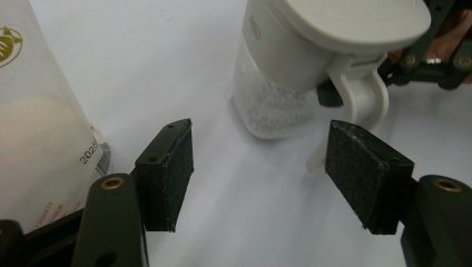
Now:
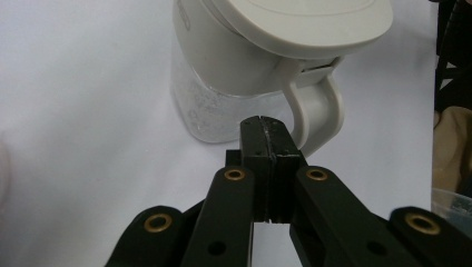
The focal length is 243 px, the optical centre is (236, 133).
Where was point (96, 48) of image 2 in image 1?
[173, 75]
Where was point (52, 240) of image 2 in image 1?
hidden
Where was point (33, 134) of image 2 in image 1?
[128, 138]
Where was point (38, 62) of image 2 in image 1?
[132, 85]
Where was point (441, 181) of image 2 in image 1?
out of view
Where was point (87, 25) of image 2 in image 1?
[167, 57]
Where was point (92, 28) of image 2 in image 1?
[171, 59]
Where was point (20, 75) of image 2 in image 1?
[121, 94]
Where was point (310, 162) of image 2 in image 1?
hidden
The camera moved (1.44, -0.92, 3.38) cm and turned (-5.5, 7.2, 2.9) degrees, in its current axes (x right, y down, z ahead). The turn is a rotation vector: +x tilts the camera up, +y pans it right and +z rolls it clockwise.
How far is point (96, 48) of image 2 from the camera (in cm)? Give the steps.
Match in image 1: (173, 75)
Lens distortion: small
With the camera's turn undone = (173, 75) rotated by (5.5, -7.2, -2.9) degrees = (133, 51)
Disparity in x = 133 - 96 = 37 px
Pixels from centre = 133 - 236 = -103 px
Depth = (focal length * move right - pixels from centre * move ahead) / disparity = (243 * 1.44 - (-103) * 3.38) / 37 = (349.92 - (-348.14)) / 37 = 698.06 / 37 = 18.9 cm
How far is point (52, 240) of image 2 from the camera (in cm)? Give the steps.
Match in image 1: hidden, so can't triangulate
Depth by eye: about 13.0 cm
